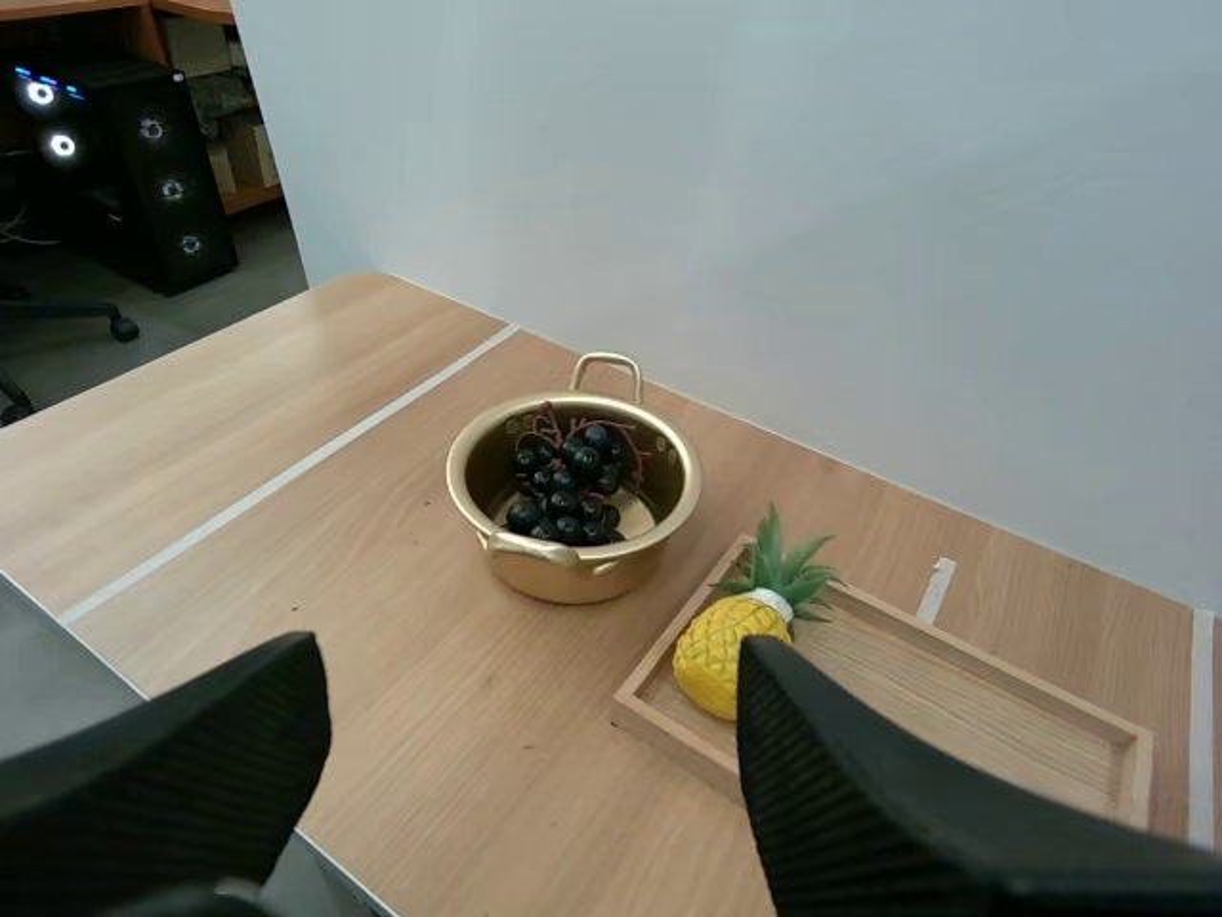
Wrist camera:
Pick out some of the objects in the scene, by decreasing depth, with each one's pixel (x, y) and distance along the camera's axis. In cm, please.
black computer tower: [130, 186]; 198.6 cm
gold metal pot: [480, 482]; 50.9 cm
yellow toy pineapple: [778, 585]; 43.6 cm
wooden tray: [972, 705]; 43.5 cm

